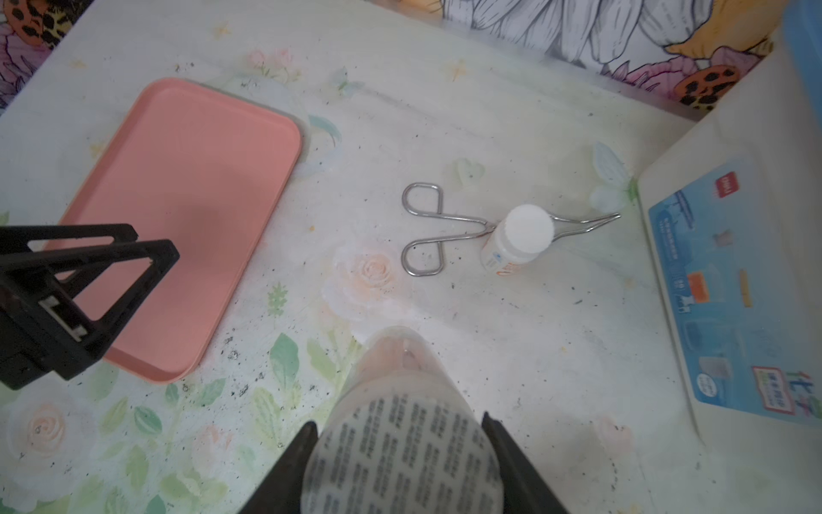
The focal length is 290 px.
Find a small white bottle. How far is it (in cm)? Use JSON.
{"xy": [520, 238], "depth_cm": 24.3}
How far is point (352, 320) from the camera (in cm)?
30.8
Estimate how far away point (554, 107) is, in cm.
36.9
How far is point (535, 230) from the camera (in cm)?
24.2
